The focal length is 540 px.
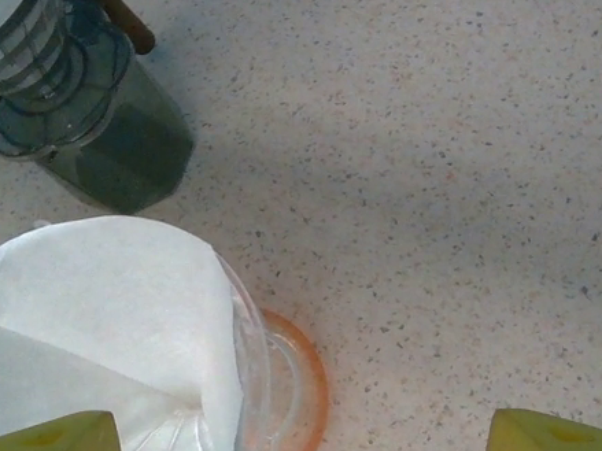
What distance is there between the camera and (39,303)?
0.559ft

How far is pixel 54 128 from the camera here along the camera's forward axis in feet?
0.89

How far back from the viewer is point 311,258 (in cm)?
32.7

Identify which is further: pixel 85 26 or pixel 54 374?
pixel 85 26

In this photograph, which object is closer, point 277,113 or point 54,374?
point 54,374

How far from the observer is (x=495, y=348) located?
29.1 cm

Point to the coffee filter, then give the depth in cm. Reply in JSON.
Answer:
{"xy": [87, 343], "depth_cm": 18.4}

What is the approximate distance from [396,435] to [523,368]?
7.6 centimetres

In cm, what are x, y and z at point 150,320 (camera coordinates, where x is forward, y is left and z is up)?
(18.3, 5.2, -3.3)

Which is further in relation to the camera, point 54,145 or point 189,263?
point 54,145

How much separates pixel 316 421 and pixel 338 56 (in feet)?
0.78

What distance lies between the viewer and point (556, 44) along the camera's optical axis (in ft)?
1.12

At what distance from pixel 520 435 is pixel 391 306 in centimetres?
23.0

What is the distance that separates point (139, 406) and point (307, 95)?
0.778 ft

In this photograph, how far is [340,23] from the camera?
379 mm

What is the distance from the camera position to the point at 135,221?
0.16 metres

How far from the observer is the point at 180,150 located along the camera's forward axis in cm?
35.3

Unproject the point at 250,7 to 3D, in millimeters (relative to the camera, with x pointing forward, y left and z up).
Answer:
(398, 38, 161)
